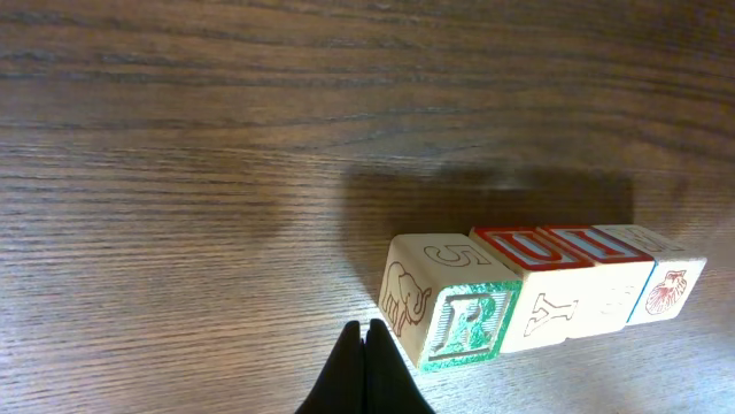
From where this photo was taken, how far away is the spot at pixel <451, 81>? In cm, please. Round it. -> 11 cm
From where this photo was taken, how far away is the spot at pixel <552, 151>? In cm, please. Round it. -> 13 cm
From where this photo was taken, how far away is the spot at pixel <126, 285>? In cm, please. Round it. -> 10 cm
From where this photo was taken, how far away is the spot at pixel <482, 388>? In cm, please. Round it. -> 17 cm
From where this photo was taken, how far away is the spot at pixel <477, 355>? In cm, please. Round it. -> 11 cm
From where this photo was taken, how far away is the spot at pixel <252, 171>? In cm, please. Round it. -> 10 cm
